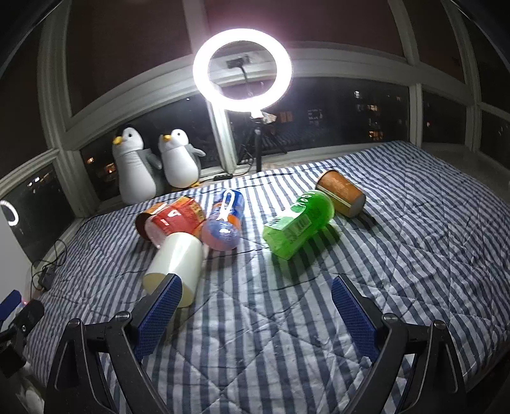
Prompt: If I nudge the orange cup near column 342, row 193 away from the blue cup near column 224, row 221, which way does it travel in the photo, right or left?
a) left
b) right
Response: b)

Prompt: If a push sent the orange cup near column 342, row 193 sliding toward the blue cup near column 224, row 221, which direction would it head from the camera's viewpoint, right or left?
a) left
b) right
Response: a)

Prompt: If this photo were printed on thin paper, held up to a light and viewed from the back, on which side would the red cup near column 173, row 220 be: left or right?
a) right
b) left
Response: a)

Prompt: If every pixel's x were replaced by width minus x, which side would the red cup near column 173, row 220 land on, right or left?
a) right
b) left
Response: a)

